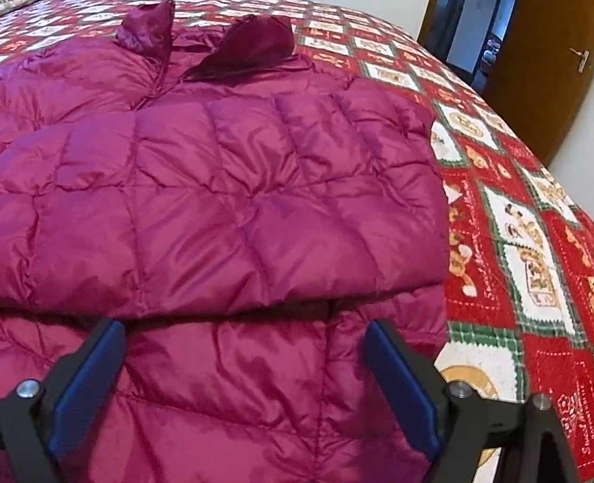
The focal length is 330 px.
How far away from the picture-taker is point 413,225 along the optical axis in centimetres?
15.4

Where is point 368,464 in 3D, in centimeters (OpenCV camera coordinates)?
(2.8, 7.5, 9.0)

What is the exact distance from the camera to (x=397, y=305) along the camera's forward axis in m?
0.13

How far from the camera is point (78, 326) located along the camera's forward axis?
0.10 metres

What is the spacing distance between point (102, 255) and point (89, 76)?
8.33 inches

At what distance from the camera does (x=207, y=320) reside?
0.11m

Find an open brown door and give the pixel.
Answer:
(566, 28)

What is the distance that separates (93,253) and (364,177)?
134 mm

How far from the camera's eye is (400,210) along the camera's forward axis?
0.519 feet

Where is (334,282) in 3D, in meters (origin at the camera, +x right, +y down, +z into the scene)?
(0.015, 0.016, 0.128)

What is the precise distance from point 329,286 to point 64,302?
10.3cm

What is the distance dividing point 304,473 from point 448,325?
0.10 meters

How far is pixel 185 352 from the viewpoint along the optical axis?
0.10 meters

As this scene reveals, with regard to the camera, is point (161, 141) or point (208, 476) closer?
point (208, 476)

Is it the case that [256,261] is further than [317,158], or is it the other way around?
[317,158]

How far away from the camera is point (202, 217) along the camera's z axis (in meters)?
0.14

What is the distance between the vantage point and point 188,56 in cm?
27.6

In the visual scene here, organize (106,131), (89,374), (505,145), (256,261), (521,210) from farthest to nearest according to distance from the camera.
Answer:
1. (505,145)
2. (521,210)
3. (106,131)
4. (256,261)
5. (89,374)
